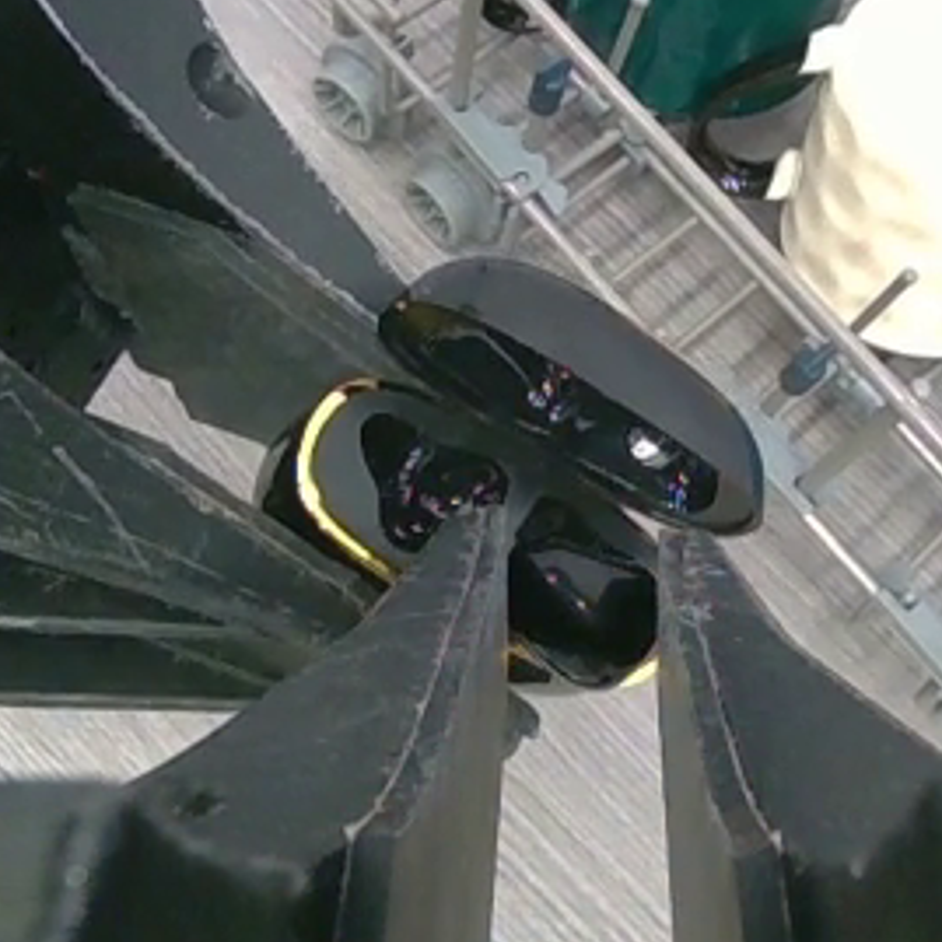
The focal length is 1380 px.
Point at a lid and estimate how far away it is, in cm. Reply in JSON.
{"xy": [523, 348], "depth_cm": 15.9}
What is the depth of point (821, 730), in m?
0.087
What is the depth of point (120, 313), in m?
0.188
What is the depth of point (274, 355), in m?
0.175
